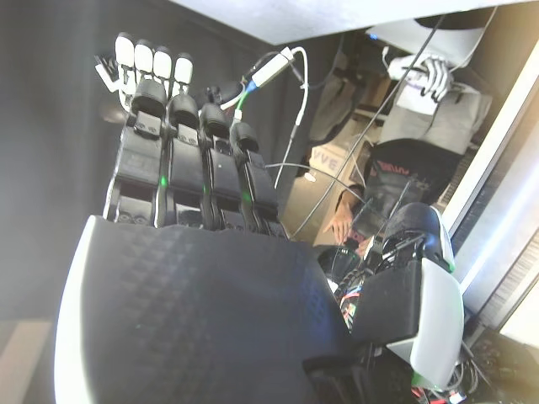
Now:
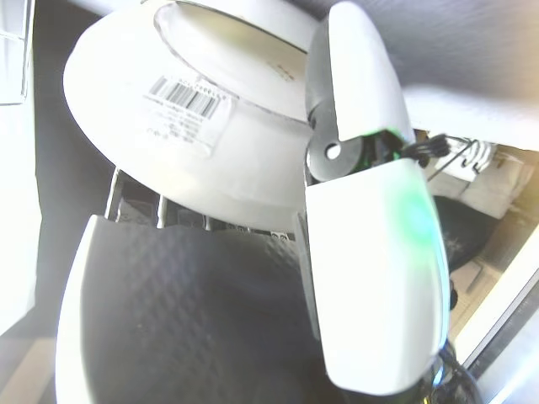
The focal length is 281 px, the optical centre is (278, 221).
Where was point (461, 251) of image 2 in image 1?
[429, 189]
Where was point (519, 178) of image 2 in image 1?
[478, 111]
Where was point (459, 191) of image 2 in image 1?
[424, 131]
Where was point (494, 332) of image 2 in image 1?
[460, 225]
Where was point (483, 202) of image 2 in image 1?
[447, 139]
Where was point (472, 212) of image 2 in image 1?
[437, 150]
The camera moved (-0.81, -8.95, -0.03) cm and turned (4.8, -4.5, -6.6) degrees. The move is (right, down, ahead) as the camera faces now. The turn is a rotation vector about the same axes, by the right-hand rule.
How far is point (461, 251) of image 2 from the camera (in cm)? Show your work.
Same point in image 1: (429, 189)
Lens distortion: small
Without the rotation = (429, 189) rotated by (-4.8, 4.5, 6.6) degrees = (460, 231)
Shift in y = 231 - 251 = -20 px
Pixels from centre = 231 - 221 = 10 px
Depth = (focal length * move down - pixels from centre * move ahead) / shift = (281 * (-8.95) - 10 * (-0.03)) / (-20) = (-2514.95 - (-0.3)) / (-20) = -2514.65 / (-20) = 125.7 cm
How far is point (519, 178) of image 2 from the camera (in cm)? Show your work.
Same point in image 1: (478, 111)
Lens distortion: too large to triangulate
Depth by eye ≈ 111.5 cm
